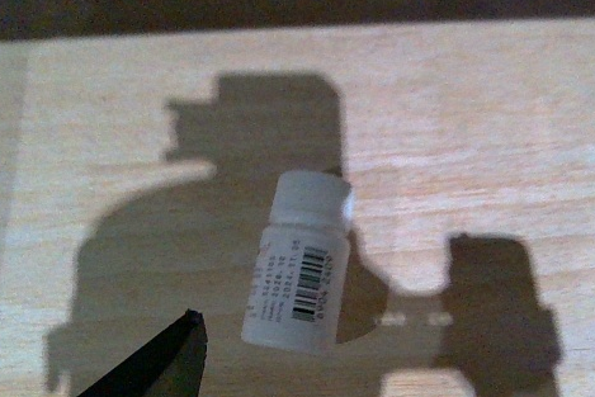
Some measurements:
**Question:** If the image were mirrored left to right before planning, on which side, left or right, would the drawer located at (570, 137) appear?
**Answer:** left

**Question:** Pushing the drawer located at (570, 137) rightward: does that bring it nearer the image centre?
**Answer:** no

